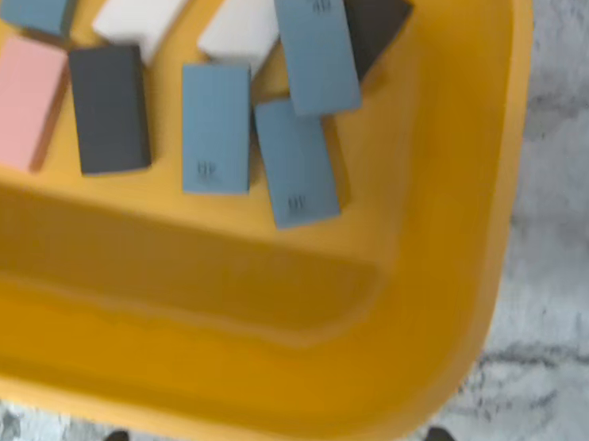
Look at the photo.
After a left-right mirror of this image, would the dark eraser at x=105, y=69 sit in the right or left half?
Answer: Right.
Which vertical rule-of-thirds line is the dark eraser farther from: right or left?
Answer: Right.
